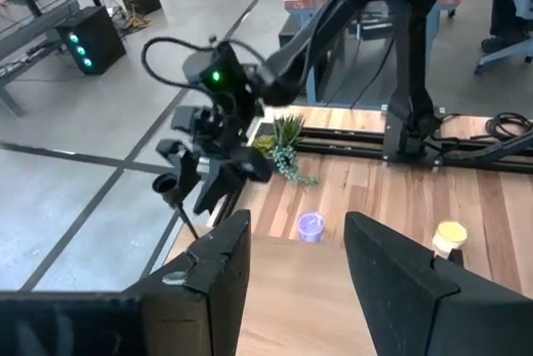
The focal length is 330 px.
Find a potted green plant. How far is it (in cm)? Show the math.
Location: (277, 145)
Opposite edges: (275, 119), (289, 178)
Apparent size = sqrt((289 - 275)^2 + (178 - 119)^2) = 61 px
True size: about 13.7 cm
Distance from the camera = focal length * true size / apparent size = 330 * 13.7 / 61 = 74.1 cm
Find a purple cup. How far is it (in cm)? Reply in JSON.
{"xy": [311, 221], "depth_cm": 64.9}
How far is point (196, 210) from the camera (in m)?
0.439
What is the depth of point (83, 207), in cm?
209.7
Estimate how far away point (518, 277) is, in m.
0.545
